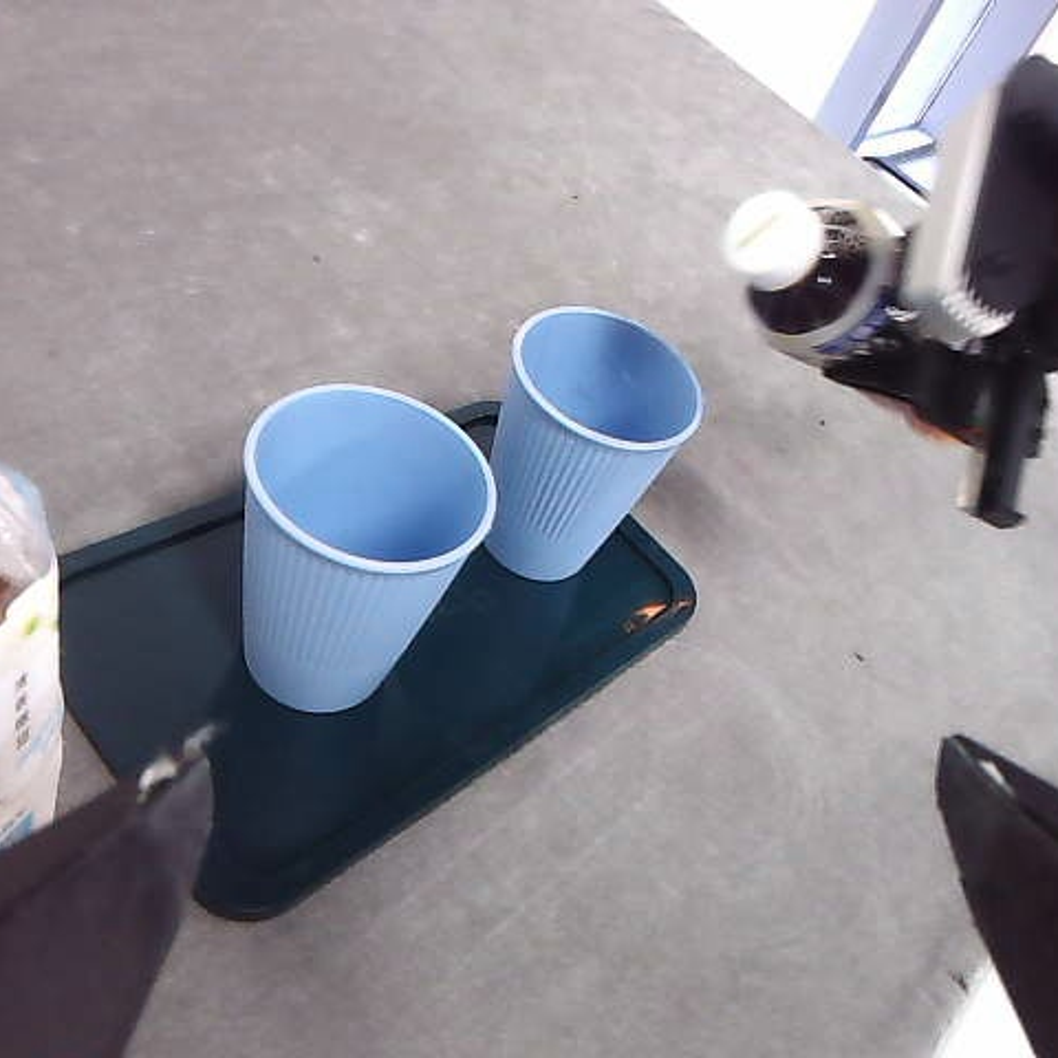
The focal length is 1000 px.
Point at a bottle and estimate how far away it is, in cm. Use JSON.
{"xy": [821, 263], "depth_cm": 35.1}
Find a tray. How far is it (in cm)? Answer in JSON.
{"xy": [311, 792], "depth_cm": 36.7}
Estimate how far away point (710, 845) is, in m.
0.418
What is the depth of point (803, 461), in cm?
61.8
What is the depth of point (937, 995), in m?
0.411
